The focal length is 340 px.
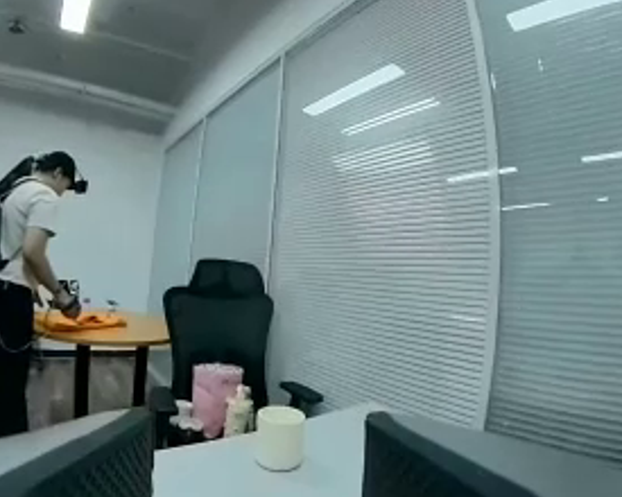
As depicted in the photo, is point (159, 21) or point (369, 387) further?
point (159, 21)

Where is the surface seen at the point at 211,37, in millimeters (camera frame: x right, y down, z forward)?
(-860, -1937, 2732)

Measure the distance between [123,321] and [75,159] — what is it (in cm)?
229.2

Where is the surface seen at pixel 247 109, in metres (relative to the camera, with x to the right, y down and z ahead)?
(-0.391, -0.894, 2.069)

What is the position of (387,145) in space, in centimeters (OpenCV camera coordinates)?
(28.5, -37.4, 122.4)

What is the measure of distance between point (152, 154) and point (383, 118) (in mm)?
2992

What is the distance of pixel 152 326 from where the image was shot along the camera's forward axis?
1.731 metres

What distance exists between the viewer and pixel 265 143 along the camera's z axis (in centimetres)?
185.8

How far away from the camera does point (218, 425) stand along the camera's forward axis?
1160mm

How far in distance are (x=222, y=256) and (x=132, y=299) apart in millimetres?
1674

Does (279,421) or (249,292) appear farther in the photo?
(249,292)

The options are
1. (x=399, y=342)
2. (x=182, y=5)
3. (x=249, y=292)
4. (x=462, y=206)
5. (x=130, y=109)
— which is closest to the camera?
(x=462, y=206)

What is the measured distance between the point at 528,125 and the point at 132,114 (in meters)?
3.733

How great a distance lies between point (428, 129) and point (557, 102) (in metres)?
0.407

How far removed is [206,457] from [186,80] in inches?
137.86

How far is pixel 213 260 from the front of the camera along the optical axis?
1455 mm

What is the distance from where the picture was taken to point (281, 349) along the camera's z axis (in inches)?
61.20

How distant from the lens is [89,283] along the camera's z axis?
2.894 m

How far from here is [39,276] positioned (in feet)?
3.598

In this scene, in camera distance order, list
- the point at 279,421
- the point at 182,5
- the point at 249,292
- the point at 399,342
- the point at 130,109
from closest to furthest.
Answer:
the point at 279,421, the point at 399,342, the point at 249,292, the point at 182,5, the point at 130,109

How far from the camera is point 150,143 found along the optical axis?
11.173ft

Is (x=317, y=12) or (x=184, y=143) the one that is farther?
(x=184, y=143)

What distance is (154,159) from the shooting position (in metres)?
3.415
